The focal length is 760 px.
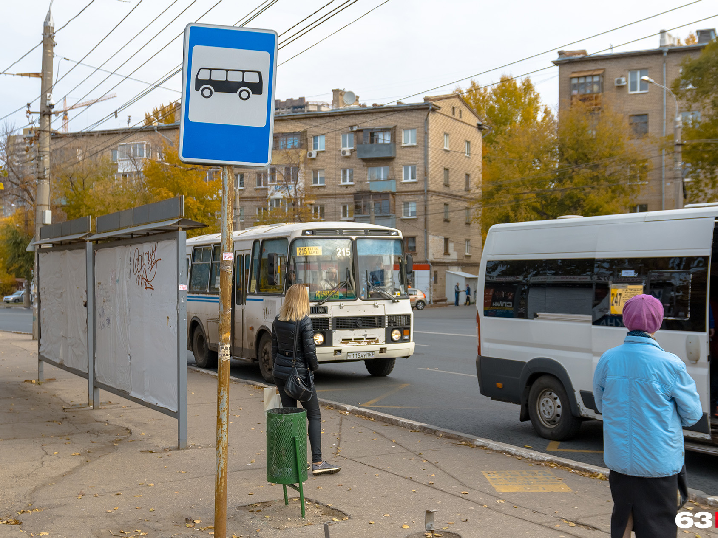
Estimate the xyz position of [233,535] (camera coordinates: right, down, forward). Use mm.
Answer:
(-887, 1882, 5369)

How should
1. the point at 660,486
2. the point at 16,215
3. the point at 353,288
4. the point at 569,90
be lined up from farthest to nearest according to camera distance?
the point at 16,215 > the point at 569,90 > the point at 353,288 > the point at 660,486

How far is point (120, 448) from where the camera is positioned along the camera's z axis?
834 centimetres

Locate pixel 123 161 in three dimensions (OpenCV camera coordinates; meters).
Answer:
(-24.04, -10.98, 77.93)

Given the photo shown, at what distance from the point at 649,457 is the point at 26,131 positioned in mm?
23674

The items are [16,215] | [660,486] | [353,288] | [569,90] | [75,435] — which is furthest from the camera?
[16,215]

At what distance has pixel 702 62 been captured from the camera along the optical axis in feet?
108

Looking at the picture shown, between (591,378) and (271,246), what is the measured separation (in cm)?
796

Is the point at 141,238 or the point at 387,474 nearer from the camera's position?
the point at 387,474

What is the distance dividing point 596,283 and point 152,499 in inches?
196

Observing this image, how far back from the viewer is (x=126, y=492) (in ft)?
21.4

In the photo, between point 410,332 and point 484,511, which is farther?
point 410,332

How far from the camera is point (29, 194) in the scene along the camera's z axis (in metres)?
49.4

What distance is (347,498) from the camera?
6350 millimetres

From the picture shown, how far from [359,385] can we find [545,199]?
37552mm

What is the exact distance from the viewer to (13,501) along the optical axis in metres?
6.28

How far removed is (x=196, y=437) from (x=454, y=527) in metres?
4.20

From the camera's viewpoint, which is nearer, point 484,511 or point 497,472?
point 484,511

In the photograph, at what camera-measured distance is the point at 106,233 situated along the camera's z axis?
10035mm

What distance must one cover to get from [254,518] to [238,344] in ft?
32.9

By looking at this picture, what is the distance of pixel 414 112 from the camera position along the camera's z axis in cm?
6019

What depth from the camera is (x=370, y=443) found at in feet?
28.2

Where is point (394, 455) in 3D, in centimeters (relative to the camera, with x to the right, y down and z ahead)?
(37, 197, 800)
